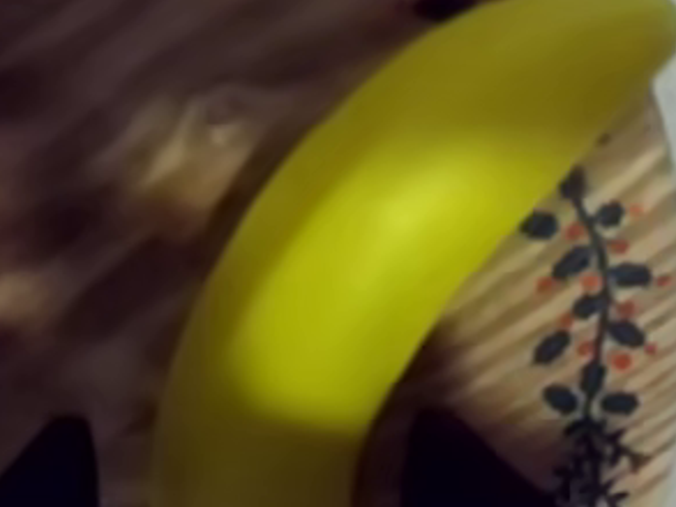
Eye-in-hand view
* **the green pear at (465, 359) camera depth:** Green pear not found.
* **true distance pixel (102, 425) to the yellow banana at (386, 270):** 7.5 cm.
